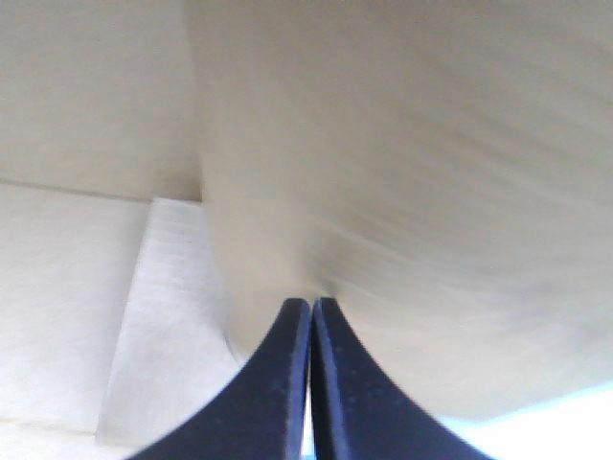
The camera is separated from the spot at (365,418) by 7cm.
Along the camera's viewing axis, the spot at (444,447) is 6cm out.
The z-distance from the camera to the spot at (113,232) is 23cm.
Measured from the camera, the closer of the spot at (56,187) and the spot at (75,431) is the spot at (75,431).
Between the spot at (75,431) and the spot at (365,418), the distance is 18cm.
